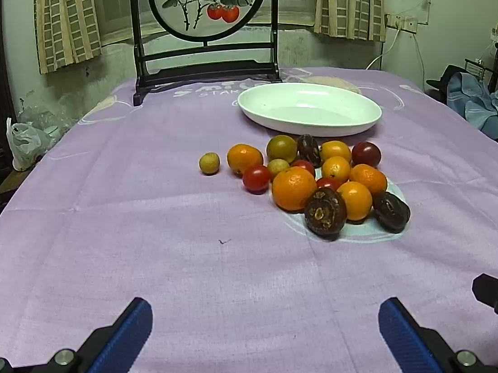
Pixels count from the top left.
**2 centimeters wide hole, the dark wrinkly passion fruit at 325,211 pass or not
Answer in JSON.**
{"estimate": false}

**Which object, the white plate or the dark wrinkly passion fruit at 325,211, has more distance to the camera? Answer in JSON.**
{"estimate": "white plate"}

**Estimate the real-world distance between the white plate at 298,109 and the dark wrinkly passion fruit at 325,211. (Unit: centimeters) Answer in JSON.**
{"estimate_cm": 32.9}

